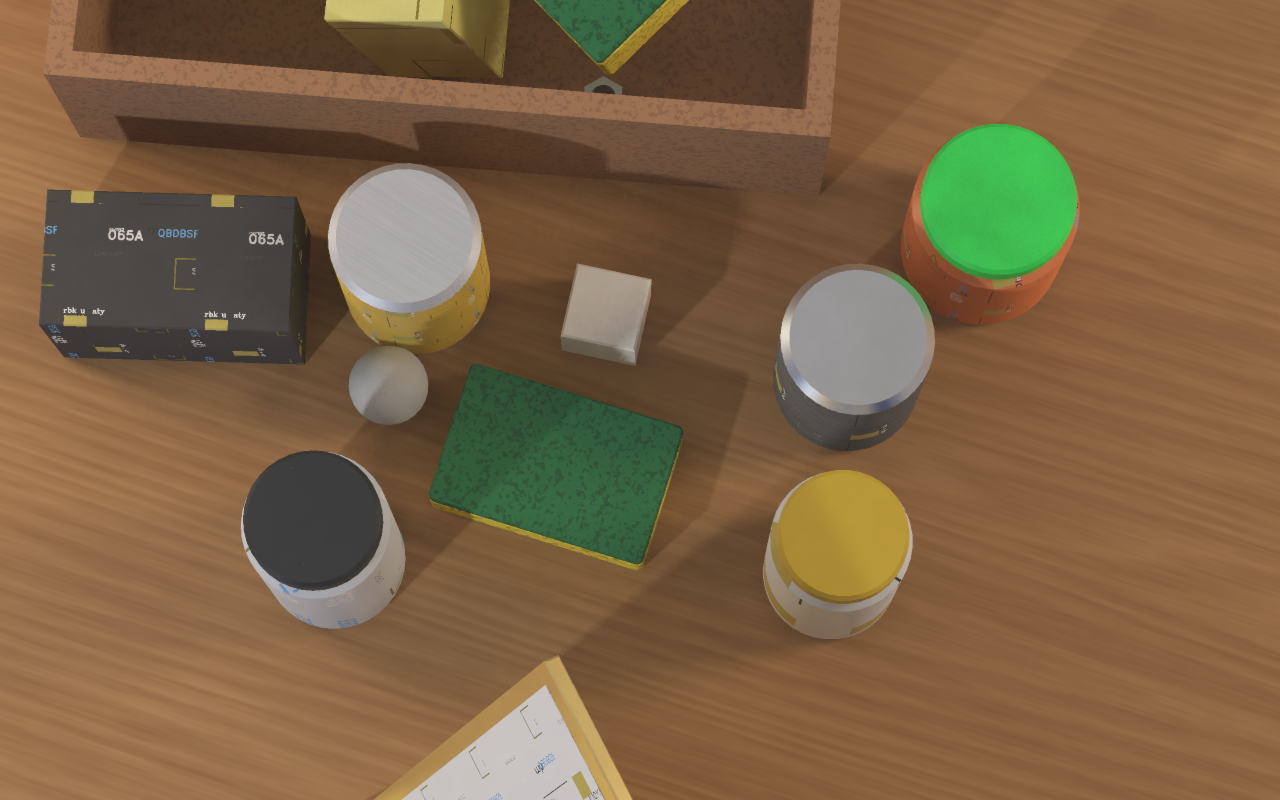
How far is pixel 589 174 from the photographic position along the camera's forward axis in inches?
74.78

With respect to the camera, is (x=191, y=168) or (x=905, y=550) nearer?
(x=905, y=550)

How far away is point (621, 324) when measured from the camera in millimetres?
1854

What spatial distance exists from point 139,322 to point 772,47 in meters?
0.359

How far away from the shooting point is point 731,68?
1915 millimetres

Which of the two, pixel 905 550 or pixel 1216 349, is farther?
pixel 1216 349

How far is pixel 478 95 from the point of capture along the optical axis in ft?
5.877

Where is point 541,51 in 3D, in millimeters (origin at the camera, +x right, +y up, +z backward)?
(-51, 179, -1917)

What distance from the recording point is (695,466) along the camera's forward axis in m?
1.880

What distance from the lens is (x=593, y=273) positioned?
1859 millimetres

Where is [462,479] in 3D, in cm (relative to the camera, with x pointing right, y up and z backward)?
(-8.8, -4.0, -185.1)

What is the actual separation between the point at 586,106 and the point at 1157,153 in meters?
0.315

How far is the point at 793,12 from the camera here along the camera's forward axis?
192.0cm

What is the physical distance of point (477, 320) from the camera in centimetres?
188.4

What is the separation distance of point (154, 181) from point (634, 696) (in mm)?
361

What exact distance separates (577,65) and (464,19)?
97 millimetres
